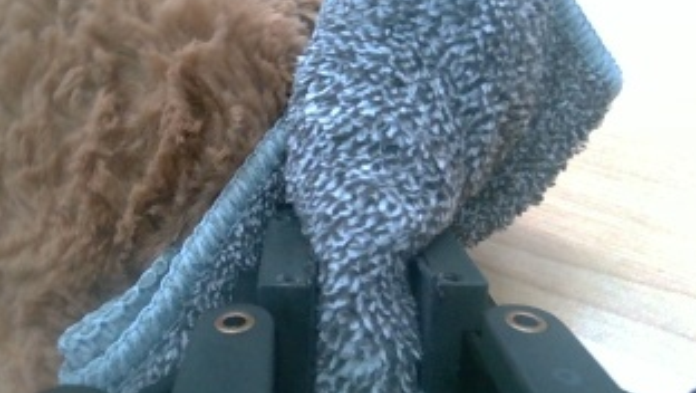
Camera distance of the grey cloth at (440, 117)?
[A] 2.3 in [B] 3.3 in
B

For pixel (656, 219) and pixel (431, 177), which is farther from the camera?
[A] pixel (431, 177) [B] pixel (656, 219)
B

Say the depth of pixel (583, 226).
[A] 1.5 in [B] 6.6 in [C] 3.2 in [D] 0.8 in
B

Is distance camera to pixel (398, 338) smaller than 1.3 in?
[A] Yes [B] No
B

